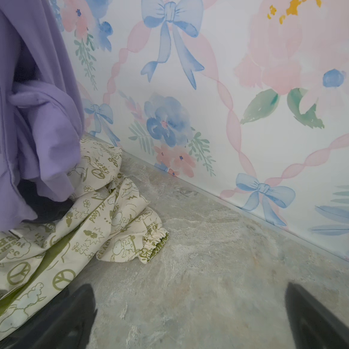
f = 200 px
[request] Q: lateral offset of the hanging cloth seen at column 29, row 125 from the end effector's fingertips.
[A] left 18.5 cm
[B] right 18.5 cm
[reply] [A]
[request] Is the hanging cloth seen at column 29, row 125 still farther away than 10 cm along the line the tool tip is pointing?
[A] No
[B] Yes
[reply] [B]
